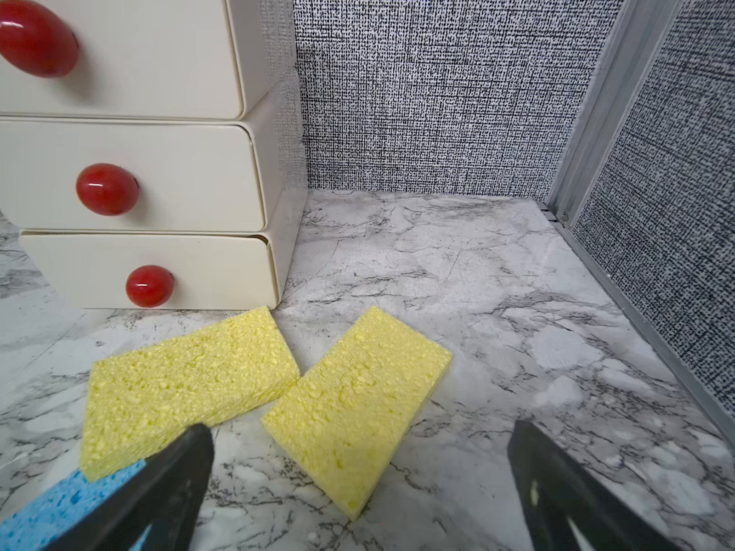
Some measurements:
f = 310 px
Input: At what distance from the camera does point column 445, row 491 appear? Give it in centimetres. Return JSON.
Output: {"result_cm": 17.6}
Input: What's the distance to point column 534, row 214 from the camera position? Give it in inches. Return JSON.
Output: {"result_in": 17.1}
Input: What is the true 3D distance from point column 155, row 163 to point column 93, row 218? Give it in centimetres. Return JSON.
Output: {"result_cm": 6.8}
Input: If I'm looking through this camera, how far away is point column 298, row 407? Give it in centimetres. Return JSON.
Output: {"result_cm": 19.6}
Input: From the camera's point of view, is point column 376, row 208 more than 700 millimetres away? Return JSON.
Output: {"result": false}
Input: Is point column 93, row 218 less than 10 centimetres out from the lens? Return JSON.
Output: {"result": false}
